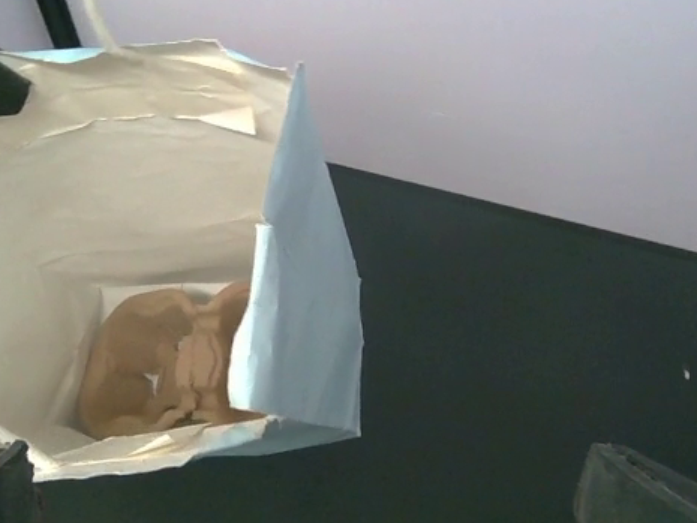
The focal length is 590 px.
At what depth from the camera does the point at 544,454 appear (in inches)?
17.82

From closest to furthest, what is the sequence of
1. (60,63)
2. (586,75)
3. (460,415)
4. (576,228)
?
(60,63)
(460,415)
(586,75)
(576,228)

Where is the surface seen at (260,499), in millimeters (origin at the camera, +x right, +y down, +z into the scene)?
(-66, 177, 427)

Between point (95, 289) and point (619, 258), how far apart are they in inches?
19.43

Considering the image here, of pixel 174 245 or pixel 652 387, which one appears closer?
pixel 174 245

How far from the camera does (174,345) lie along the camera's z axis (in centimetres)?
37.5

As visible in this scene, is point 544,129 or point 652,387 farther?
point 544,129

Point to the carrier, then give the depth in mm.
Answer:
(165,363), 374 mm

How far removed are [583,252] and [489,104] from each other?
0.588 feet

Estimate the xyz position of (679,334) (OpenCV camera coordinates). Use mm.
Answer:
(287, 64, 535)

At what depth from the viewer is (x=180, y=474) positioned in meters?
0.442

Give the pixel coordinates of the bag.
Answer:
[90, 198]

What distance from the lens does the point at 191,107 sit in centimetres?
24.0

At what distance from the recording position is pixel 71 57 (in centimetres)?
20.9

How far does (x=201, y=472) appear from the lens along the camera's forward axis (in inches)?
17.40

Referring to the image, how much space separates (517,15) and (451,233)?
8.54 inches

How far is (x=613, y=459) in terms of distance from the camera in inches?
3.48

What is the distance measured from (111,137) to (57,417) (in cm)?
19.9

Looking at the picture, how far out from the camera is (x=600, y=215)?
0.652m
